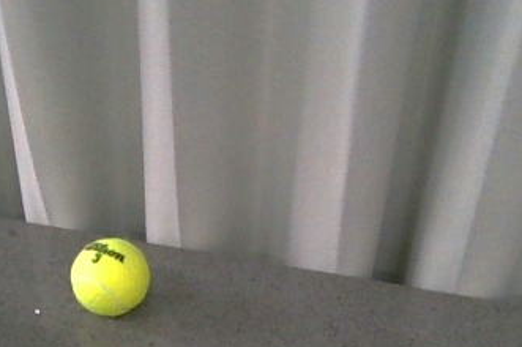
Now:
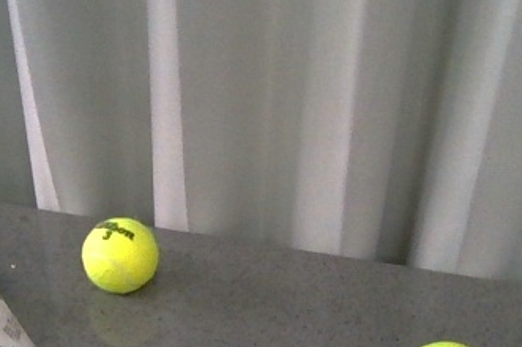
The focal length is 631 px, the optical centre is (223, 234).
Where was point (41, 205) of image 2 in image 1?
[29, 217]
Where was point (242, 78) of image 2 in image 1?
[236, 91]
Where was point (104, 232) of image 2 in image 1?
[94, 255]
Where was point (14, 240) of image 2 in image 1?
[2, 256]
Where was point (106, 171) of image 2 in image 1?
[96, 183]
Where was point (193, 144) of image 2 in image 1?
[185, 159]
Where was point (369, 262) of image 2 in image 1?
[367, 281]
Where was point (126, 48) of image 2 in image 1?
[117, 59]
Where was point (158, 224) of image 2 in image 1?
[150, 239]
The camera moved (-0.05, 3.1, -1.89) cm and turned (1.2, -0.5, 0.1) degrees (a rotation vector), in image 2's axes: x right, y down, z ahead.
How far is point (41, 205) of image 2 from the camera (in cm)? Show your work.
Same point in image 1: (29, 217)
Lens distortion: small
Without the rotation = (29, 217) rotated by (-1.2, 0.5, -0.1) degrees = (35, 231)
Disparity in y = 231 - 205 = 26 px
Pixels from centre = 231 - 234 = -3 px
Depth = (focal length * move down - pixels from centre * move ahead) / disparity = (631 * 3.1 - (-3) * (-1.89)) / 26 = (1956.1 - 5.67) / 26 = 1950.43 / 26 = 75.0 cm
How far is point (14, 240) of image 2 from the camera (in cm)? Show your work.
Same point in image 1: (2, 256)
Lens distortion: small
Without the rotation = (2, 256) rotated by (-1.2, 0.5, -0.1) degrees = (8, 270)
Disparity in y = 270 - 240 = 30 px
Pixels from centre = 270 - 234 = 36 px
Depth = (focal length * move down - pixels from centre * move ahead) / disparity = (631 * 3.1 - 36 * (-1.89)) / 30 = (1956.1 - (-68.04)) / 30 = 2024.14 / 30 = 67.5 cm
